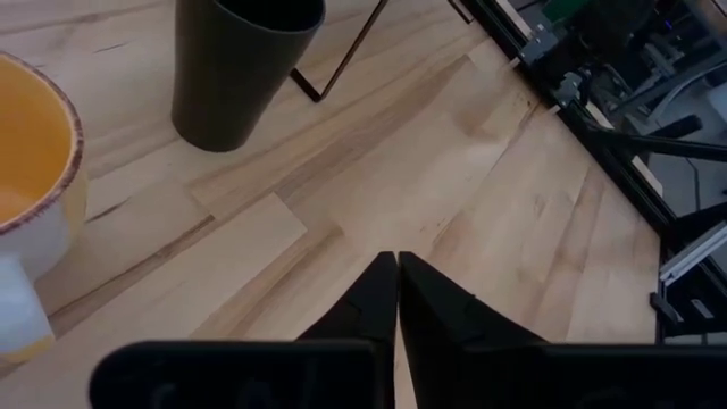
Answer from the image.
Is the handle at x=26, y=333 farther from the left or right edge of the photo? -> right
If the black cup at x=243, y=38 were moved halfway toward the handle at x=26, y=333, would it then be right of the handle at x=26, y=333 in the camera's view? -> yes
